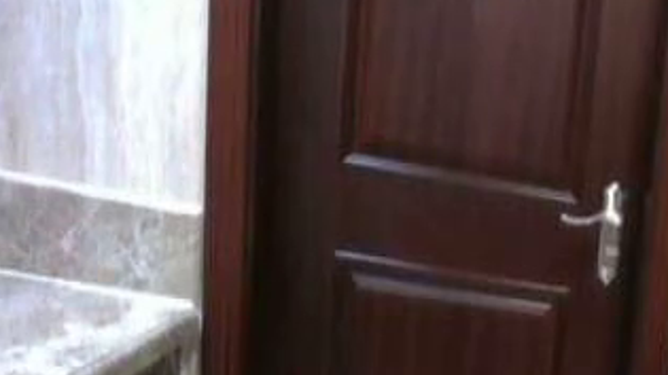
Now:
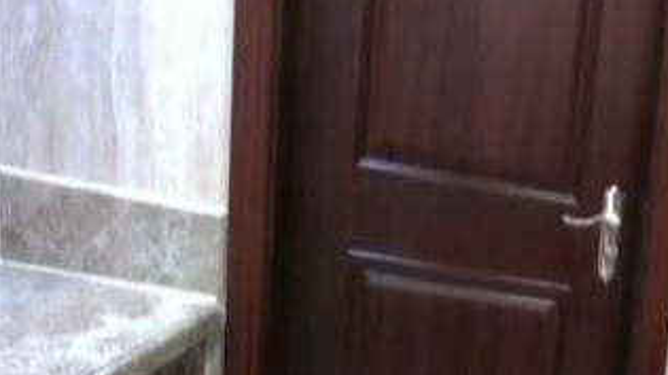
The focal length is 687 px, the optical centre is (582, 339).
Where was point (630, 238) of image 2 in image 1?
[632, 238]
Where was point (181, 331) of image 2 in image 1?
[151, 340]
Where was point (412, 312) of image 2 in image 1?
[402, 316]
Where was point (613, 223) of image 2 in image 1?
[614, 222]
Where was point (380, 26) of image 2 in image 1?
[367, 13]
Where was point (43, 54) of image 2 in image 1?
[4, 42]
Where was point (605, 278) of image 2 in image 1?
[606, 279]
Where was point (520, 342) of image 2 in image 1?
[516, 347]
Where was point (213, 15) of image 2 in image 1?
[187, 1]
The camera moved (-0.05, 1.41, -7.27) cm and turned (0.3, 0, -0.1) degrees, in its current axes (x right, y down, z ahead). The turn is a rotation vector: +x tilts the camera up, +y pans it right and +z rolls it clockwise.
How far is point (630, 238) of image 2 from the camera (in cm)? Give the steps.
Match in image 1: (632, 238)
Lens distortion: small, but non-square pixels can throw off triangulation
Depth ≈ 138.9 cm
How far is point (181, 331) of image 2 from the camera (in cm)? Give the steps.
Match in image 1: (151, 340)
Lens distortion: small
Corrected for the turn = (151, 340) rotated by (-0.3, 0, 0.1) degrees = (151, 343)
Parallax in x = 151 − 181 = -30 px
Pixels from centre = 151 − 582 = -431 px
Depth = (focal length × move right − pixels from centre × move ahead) / parallax = (687 × (-0.05) − (-431) × (-7.27)) / (-30) = (-34.35 − 3133.37) / (-30) = -3167.72 / (-30) = 105.6 cm
